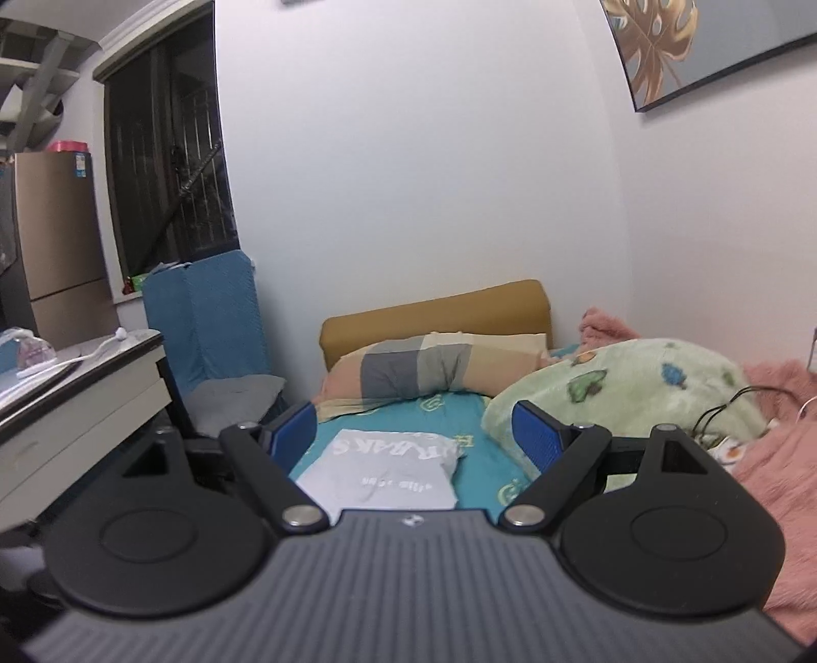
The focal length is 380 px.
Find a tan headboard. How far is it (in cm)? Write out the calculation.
Pixel: (517, 307)
Opposite edges: (320, 335), (549, 312)
Size in the image = sqrt((549 - 320)^2 + (335 - 312)^2) = 230 px
True size: about 84.2 cm
Depth = focal length * true size / size in the image = 380 * 84.2 / 230 = 139.1 cm
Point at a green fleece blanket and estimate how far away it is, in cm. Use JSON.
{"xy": [625, 387], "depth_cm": 55.4}
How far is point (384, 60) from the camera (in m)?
1.21
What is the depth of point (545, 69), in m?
1.16
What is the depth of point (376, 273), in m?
1.44
